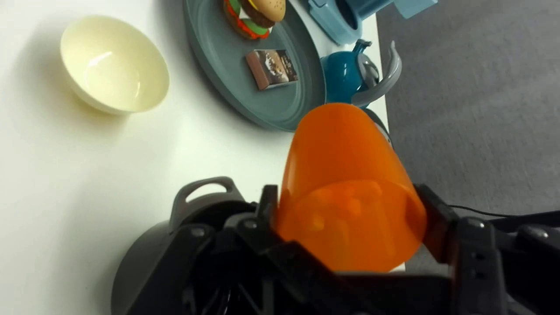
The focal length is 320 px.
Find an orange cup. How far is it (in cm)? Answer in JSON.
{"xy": [337, 144], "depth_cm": 16.0}
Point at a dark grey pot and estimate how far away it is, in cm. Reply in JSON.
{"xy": [144, 258], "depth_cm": 23.4}
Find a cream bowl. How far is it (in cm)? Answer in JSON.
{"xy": [114, 65], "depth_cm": 26.4}
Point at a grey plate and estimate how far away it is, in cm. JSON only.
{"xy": [284, 103], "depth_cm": 44.6}
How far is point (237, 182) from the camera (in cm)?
35.2
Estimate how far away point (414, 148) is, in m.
1.178
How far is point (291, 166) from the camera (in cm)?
17.0
